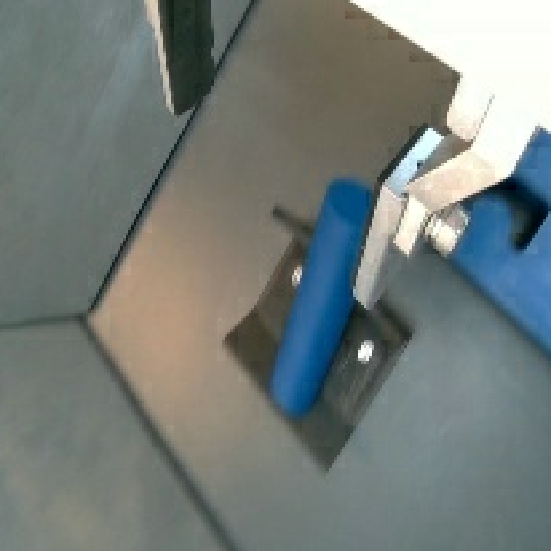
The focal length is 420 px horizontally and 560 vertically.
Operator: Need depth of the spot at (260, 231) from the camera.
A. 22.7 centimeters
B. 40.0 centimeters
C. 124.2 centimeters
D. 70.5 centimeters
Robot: B.
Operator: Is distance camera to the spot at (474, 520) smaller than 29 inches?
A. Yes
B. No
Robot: A.
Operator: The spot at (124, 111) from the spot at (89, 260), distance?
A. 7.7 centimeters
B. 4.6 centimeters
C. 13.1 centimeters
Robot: C.
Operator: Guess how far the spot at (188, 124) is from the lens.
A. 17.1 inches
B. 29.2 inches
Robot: A.
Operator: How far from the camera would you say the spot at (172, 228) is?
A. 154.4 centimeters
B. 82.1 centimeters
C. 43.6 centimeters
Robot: C.
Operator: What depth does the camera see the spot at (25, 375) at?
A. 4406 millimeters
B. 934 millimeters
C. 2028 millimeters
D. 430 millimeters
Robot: D.
